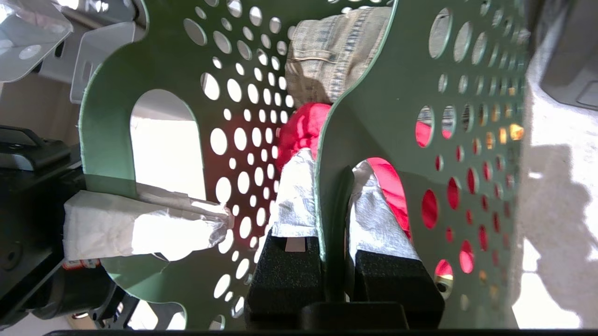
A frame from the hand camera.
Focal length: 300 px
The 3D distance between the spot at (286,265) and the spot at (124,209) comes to 4.1 inches.
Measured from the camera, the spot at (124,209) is 5.6 inches away.
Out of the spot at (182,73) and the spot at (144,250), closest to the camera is the spot at (144,250).
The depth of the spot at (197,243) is 6.0 inches.
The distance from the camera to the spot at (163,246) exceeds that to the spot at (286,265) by 2.8 inches.
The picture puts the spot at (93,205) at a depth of 5.7 inches.
